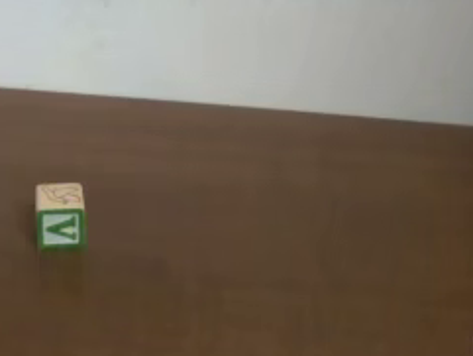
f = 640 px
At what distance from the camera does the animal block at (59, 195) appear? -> around 40.5 centimetres
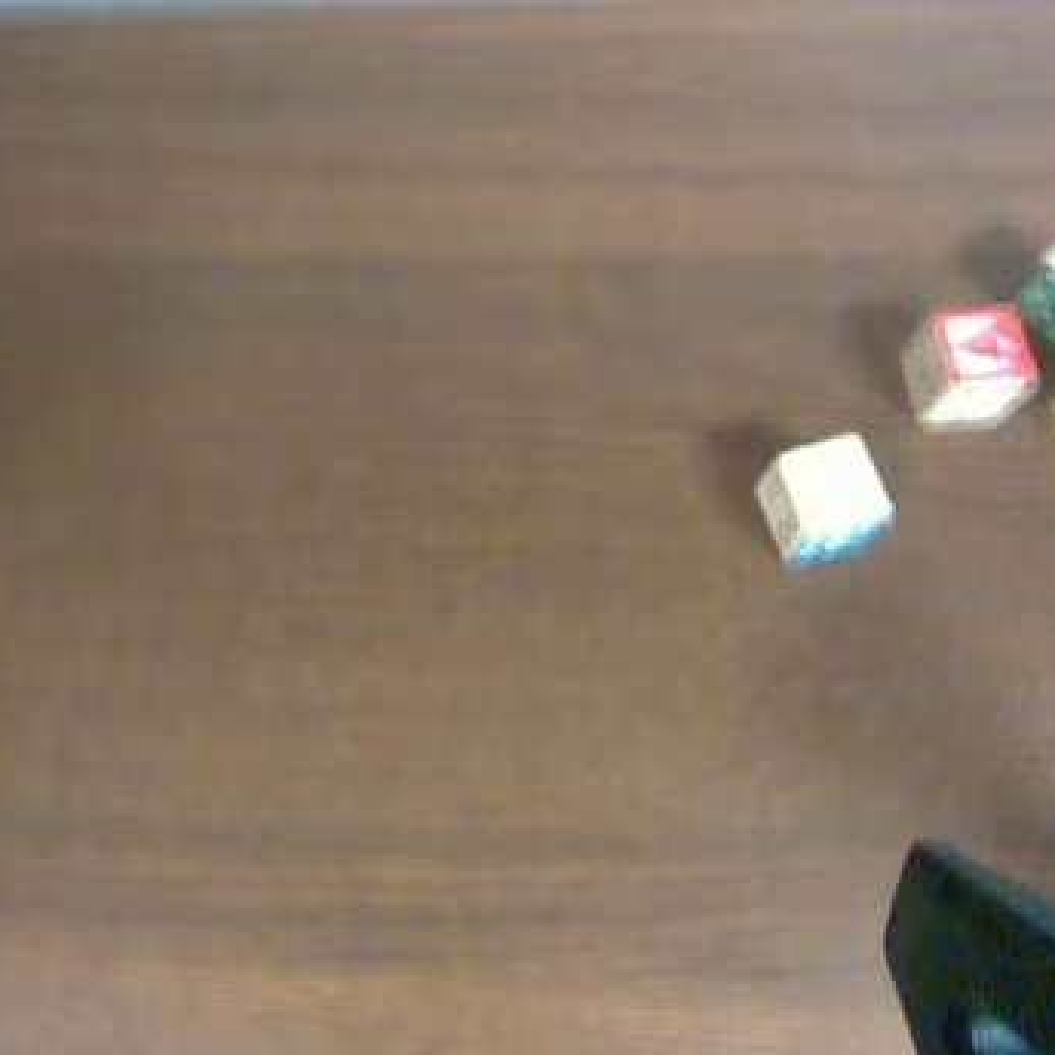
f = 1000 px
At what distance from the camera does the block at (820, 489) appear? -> around 33.6 centimetres
